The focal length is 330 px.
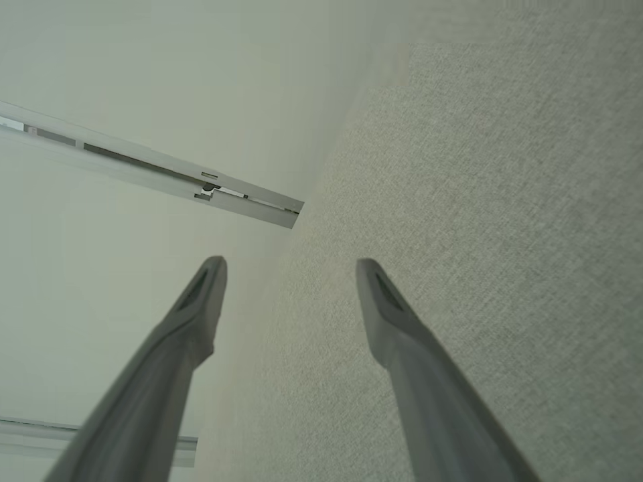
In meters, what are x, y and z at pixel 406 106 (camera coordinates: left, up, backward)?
(-0.067, 0.107, -0.274)

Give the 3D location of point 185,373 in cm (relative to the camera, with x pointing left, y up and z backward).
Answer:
(3.1, -3.0, -7.2)

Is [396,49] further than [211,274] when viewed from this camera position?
Yes

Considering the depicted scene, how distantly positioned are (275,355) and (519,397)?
0.868 ft

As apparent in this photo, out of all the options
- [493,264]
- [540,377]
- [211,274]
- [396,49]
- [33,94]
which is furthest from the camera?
[33,94]

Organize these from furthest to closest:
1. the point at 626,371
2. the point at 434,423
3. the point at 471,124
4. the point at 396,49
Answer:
1. the point at 396,49
2. the point at 471,124
3. the point at 626,371
4. the point at 434,423

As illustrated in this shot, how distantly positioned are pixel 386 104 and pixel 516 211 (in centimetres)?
18.2

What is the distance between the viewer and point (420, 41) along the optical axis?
0.288m

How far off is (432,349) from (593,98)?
142mm

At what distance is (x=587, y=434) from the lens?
0.121 m

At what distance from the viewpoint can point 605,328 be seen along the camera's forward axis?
4.91 inches

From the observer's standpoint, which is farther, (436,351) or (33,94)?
(33,94)

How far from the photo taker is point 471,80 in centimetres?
21.5

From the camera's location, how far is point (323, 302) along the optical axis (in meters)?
0.300

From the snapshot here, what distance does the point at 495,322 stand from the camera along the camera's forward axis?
15.9 cm

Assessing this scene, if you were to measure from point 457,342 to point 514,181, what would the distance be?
0.272 feet

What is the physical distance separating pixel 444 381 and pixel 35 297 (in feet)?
2.594

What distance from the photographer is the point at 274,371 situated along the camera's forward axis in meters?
0.355

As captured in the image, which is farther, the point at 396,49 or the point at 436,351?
the point at 396,49

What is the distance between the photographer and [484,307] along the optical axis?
16.5cm

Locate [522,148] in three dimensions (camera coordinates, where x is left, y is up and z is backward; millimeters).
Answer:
(-96, 45, -171)

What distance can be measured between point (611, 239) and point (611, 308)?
25 mm

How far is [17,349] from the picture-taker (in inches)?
24.09
